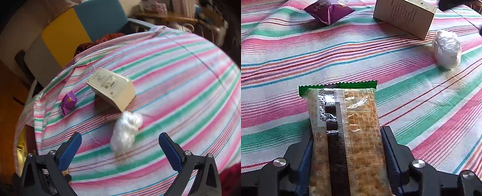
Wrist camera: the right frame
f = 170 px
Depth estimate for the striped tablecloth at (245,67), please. 14.1 centimetres
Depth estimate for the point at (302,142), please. 9.3 centimetres
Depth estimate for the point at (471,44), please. 30.1 centimetres
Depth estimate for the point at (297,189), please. 6.6 centimetres
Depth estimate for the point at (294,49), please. 17.8 centimetres
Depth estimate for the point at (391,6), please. 24.6 centimetres
